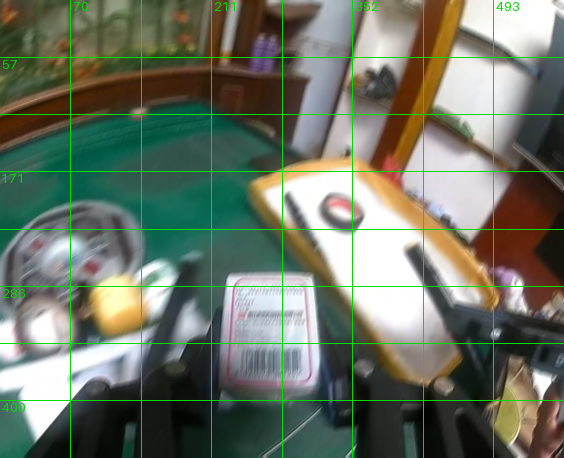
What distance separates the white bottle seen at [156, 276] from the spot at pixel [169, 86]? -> roughly 123.8 cm
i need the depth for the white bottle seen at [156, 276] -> That's 19.9 cm.
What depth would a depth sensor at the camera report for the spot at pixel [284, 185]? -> The camera is 34.0 cm from the spot at pixel [284, 185].
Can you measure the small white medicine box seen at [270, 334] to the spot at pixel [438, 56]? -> About 130.5 cm.
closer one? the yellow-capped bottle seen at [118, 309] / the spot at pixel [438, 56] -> The yellow-capped bottle seen at [118, 309] is nearer the lens.
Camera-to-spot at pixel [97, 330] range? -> The camera is 16.7 cm from the spot at pixel [97, 330].
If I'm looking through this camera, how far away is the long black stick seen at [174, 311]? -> Maybe 17.0 cm.
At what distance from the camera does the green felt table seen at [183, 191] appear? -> Maybe 34.2 cm.
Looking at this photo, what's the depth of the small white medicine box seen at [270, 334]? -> 8.8 cm, roughly.
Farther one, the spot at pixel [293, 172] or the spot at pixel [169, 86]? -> The farther one is the spot at pixel [169, 86].
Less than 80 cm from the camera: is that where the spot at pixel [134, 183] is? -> Yep
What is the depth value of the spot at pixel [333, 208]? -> The camera is 34.3 cm from the spot at pixel [333, 208].
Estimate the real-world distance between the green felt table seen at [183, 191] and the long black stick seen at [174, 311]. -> Best guess: 20.9 cm.
